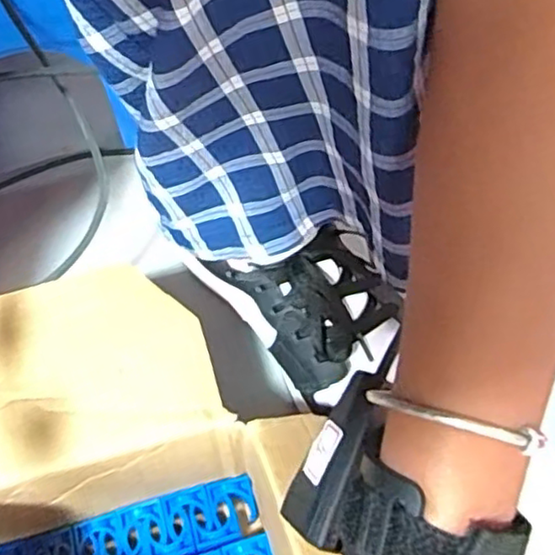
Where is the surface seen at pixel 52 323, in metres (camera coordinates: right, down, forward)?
(-0.122, 0.025, 0.346)

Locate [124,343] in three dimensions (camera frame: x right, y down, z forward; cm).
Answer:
(-8.1, 3.4, 34.1)

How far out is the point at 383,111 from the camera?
234mm

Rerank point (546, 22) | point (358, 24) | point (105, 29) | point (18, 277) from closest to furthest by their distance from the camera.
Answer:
point (546, 22) < point (358, 24) < point (105, 29) < point (18, 277)

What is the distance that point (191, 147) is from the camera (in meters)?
0.294

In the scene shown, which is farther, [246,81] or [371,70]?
[246,81]

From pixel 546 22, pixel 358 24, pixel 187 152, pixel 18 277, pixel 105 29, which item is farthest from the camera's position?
pixel 18 277

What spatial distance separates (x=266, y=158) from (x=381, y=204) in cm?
6.2

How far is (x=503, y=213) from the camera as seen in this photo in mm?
198

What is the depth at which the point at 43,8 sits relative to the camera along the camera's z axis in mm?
403

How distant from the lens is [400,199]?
0.897 feet

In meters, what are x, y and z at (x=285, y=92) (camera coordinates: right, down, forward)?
(0.003, -0.080, 0.272)

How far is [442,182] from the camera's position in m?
0.214

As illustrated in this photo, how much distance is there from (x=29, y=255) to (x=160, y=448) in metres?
0.229

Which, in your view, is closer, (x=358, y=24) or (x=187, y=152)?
(x=358, y=24)

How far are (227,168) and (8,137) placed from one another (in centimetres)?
33.4

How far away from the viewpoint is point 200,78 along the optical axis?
245 millimetres

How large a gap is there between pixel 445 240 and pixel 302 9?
3.72 inches

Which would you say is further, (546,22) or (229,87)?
(229,87)

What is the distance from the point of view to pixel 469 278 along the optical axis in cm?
20.7

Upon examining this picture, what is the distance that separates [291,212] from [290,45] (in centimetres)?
12.0

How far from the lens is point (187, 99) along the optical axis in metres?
0.255
